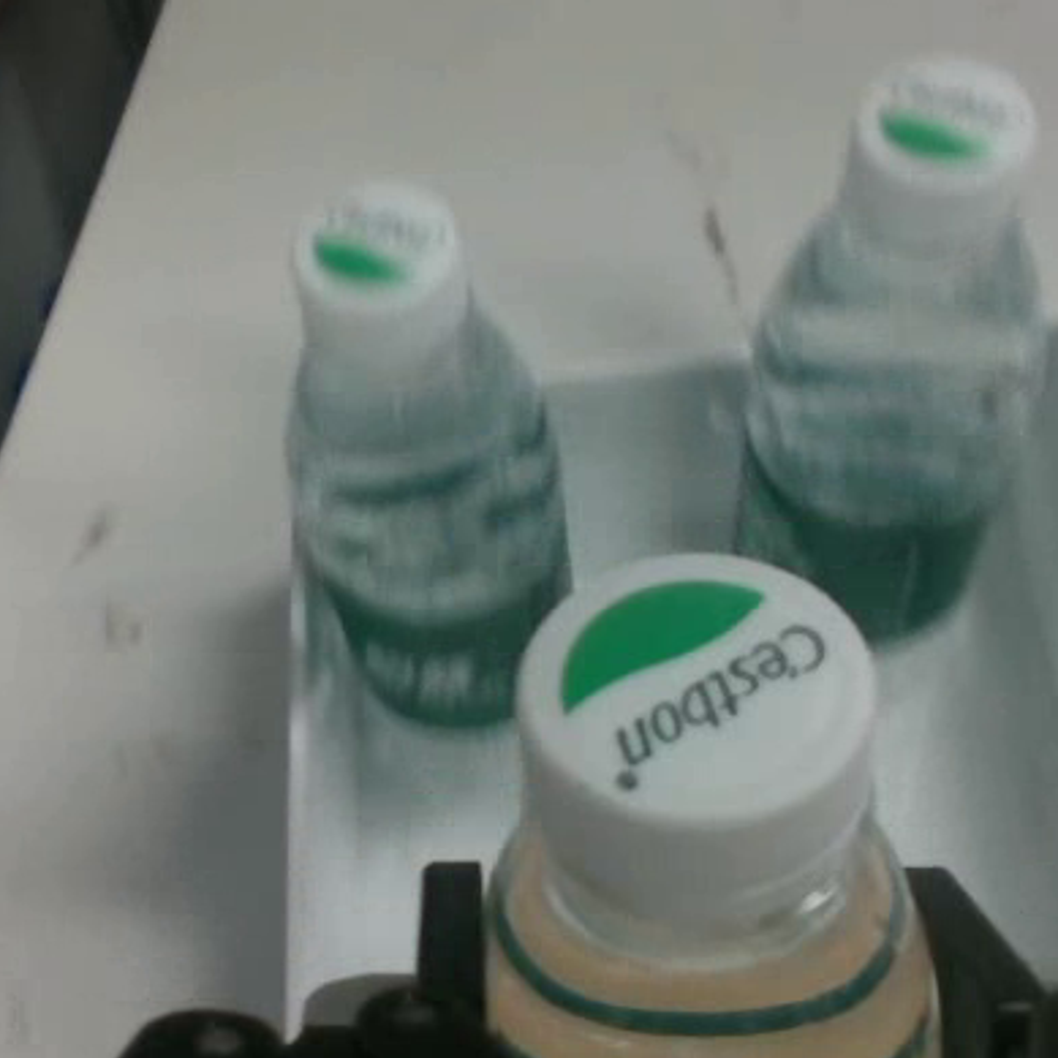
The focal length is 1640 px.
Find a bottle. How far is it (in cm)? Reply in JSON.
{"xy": [904, 325], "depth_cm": 32.3}
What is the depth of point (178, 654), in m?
0.49
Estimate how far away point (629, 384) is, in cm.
41.9
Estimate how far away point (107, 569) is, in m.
0.51
